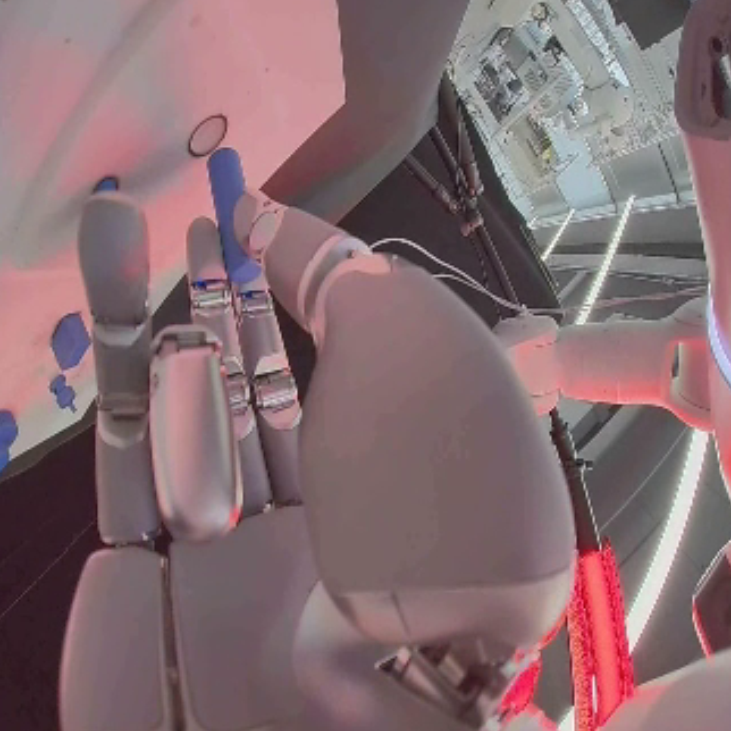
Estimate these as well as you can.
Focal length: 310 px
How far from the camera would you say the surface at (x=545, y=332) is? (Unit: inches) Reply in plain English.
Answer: Measured from the camera, the surface at (x=545, y=332) is 15.9 in away.
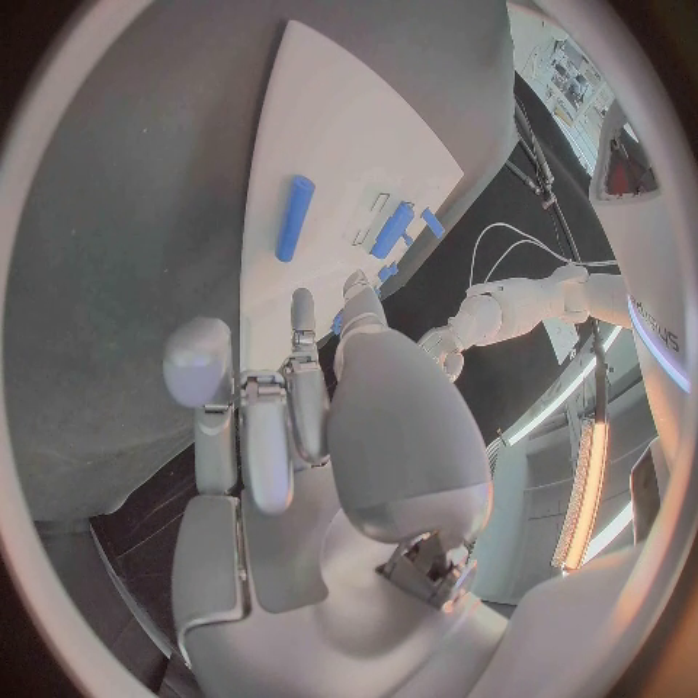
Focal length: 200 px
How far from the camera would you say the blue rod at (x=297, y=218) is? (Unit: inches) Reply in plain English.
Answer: Measured from the camera, the blue rod at (x=297, y=218) is 4.3 in away.
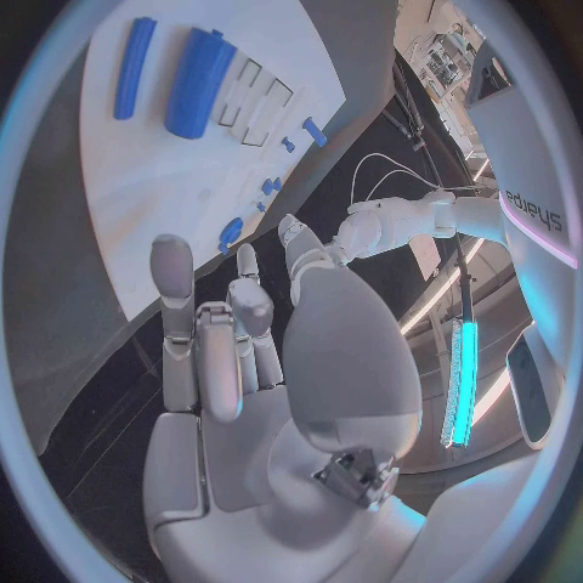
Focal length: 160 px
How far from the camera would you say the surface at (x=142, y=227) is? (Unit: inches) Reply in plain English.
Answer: Measured from the camera, the surface at (x=142, y=227) is 5.3 in away.
